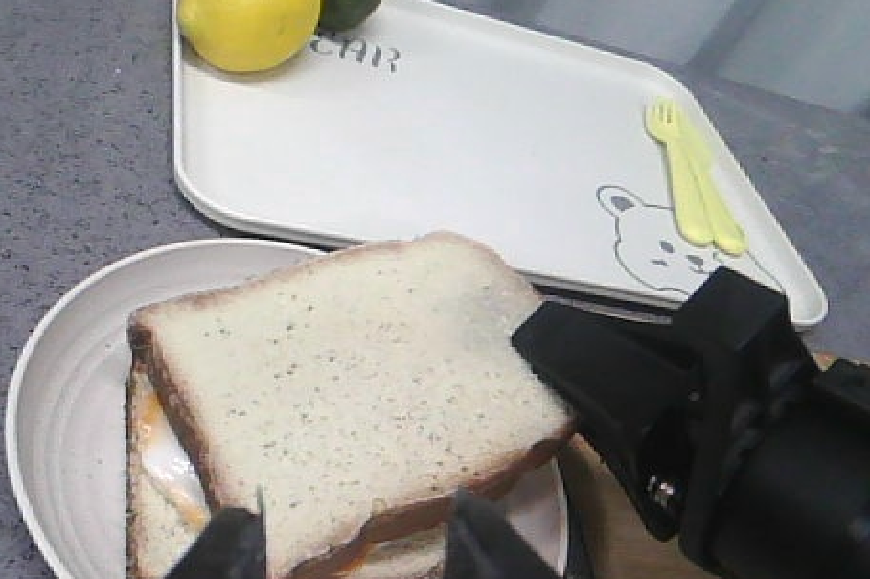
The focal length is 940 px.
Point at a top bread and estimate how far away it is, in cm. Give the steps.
Location: (343, 388)
Edge pixels: (194, 462), (537, 295)
Span in pixels = sqrt((537 - 194)^2 + (462 - 295)^2) = 381 px
Real span: about 13.4 cm
Depth = focal length * real span / span in pixels = 940 * 13.4 / 381 = 33.1 cm
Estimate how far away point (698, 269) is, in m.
0.533
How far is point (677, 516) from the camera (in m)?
0.285
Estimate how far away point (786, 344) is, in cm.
24.0
